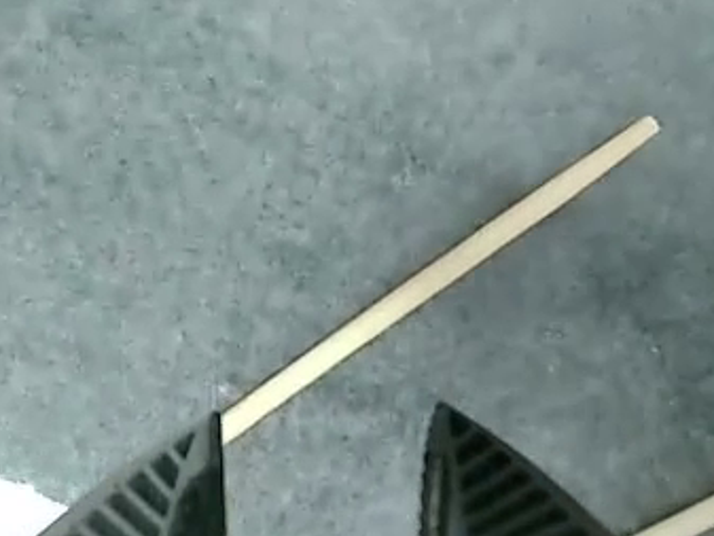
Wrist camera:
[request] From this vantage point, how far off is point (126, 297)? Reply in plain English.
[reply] It's 20 cm away.
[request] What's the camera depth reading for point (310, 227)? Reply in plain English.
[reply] The camera is 21 cm from point (310, 227).
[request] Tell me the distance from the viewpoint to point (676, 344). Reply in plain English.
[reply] Estimated at 21 cm.
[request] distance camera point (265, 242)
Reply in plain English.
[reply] It's 20 cm away.
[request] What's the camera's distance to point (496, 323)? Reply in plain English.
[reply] Depth: 21 cm.
